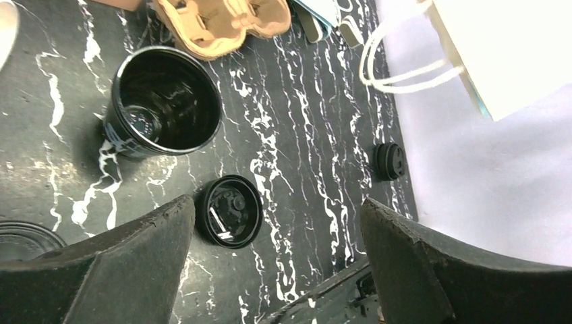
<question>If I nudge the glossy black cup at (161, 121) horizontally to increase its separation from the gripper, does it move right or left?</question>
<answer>Left</answer>
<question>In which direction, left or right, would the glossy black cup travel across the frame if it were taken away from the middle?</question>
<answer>Left</answer>
